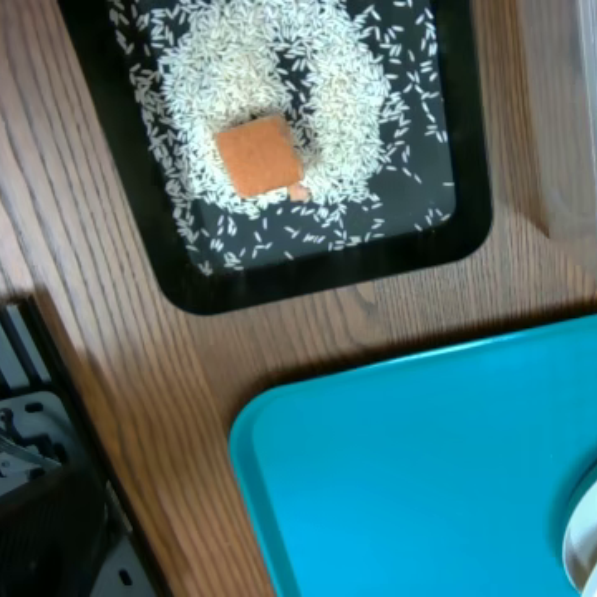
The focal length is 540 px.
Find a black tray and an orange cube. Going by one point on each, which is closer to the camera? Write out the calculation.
Black tray: pixel (208, 296), depth ≈ 32.5 cm
Orange cube: pixel (254, 146), depth ≈ 28.1 cm
Depths: 28.1 < 32.5
Closer: orange cube
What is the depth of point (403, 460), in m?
0.394
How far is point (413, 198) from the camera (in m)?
0.324
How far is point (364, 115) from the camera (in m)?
0.303
